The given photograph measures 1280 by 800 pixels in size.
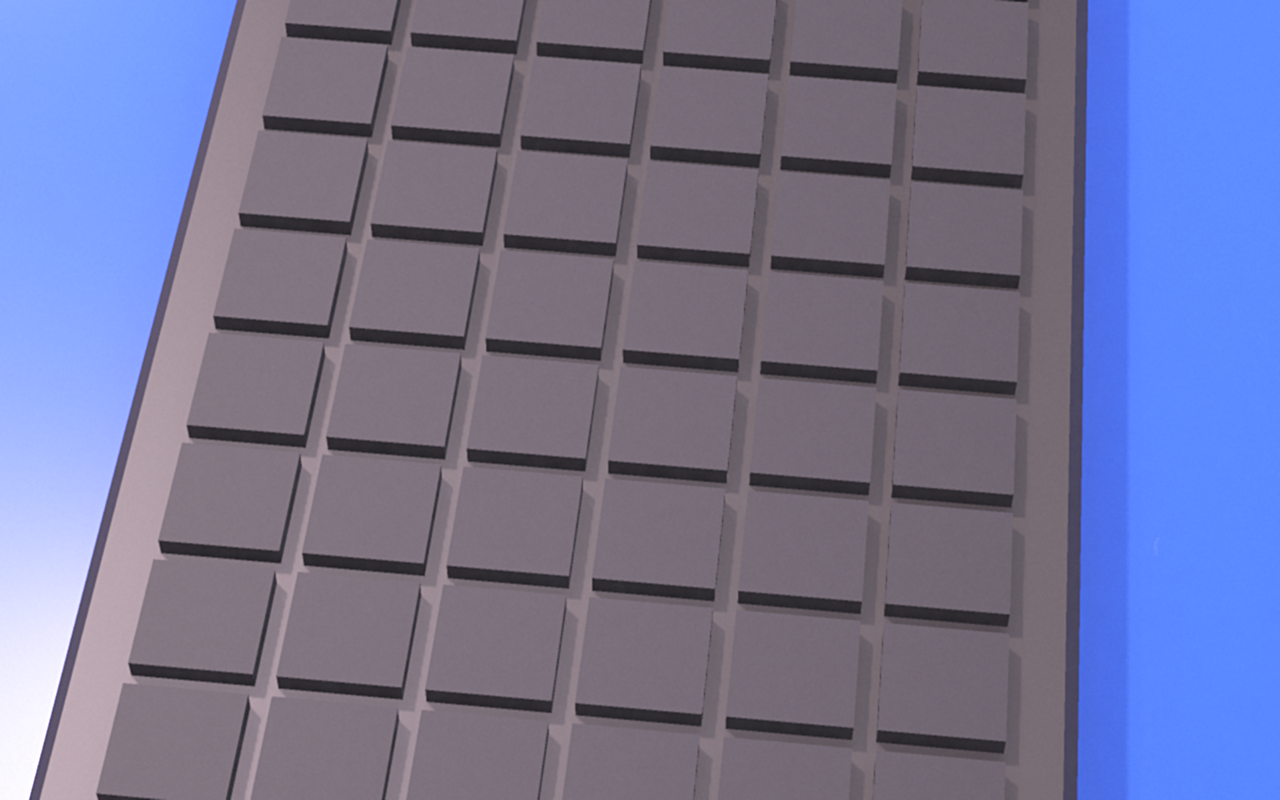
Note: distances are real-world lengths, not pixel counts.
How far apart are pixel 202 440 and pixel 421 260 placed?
0.135 ft

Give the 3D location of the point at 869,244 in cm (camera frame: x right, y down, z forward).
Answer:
(3.2, -2.2, 41.7)

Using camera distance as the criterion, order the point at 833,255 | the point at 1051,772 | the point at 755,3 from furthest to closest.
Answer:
1. the point at 755,3
2. the point at 833,255
3. the point at 1051,772

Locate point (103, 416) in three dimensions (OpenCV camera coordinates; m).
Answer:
(-0.076, 0.002, 0.419)

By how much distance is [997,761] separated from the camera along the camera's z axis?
1.211ft

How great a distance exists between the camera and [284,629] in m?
0.381

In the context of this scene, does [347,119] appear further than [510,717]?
Yes

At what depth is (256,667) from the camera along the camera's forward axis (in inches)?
14.78

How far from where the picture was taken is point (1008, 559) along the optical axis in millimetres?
384

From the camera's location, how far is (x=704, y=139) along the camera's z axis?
1.408 ft

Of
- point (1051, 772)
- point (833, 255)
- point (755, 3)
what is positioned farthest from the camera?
point (755, 3)

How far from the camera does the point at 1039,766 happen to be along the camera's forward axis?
36.9 cm

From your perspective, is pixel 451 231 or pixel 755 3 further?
pixel 755 3

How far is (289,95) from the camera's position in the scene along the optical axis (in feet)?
1.424

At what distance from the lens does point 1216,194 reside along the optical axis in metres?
0.446

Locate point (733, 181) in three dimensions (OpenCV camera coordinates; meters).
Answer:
(0.013, -0.031, 0.424)

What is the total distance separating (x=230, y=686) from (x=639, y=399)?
6.8cm

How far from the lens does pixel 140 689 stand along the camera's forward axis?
372 mm

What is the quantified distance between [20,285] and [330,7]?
6.2 cm

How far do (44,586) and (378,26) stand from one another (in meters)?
0.100

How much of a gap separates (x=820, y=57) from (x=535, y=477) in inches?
3.44

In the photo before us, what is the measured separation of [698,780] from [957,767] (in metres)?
0.032

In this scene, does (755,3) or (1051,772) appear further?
(755,3)
